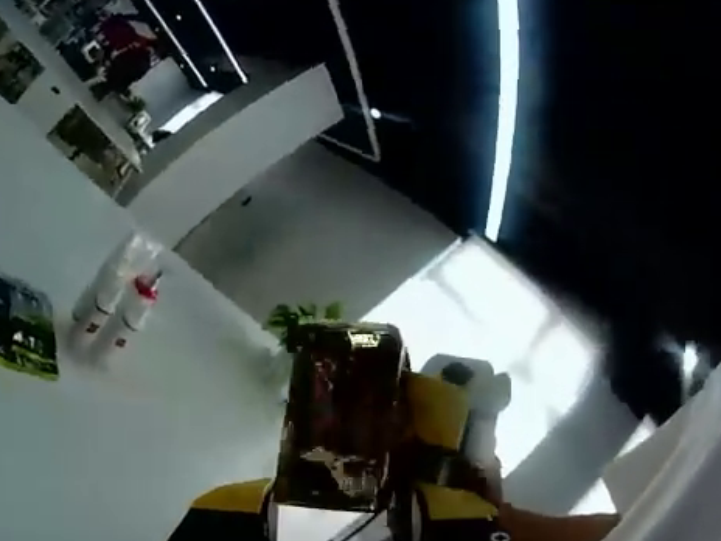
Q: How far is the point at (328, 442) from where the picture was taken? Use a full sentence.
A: The estimated depth of the point at (328, 442) from the camera is 0.10 meters.
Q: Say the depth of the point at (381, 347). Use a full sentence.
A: Looking through the camera, the point at (381, 347) is about 0.12 meters away.
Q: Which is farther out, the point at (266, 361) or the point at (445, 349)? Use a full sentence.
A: Between the point at (266, 361) and the point at (445, 349), the one lying at greater depth is the point at (445, 349).
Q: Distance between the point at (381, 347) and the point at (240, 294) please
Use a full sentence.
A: The straight-line distance between the point at (381, 347) and the point at (240, 294) is 3.08 meters.
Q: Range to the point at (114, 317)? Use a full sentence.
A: The camera sees the point at (114, 317) at a depth of 0.34 meters.
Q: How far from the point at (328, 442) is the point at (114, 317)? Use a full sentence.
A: The real-world distance between the point at (114, 317) and the point at (328, 442) is approximately 0.40 meters.
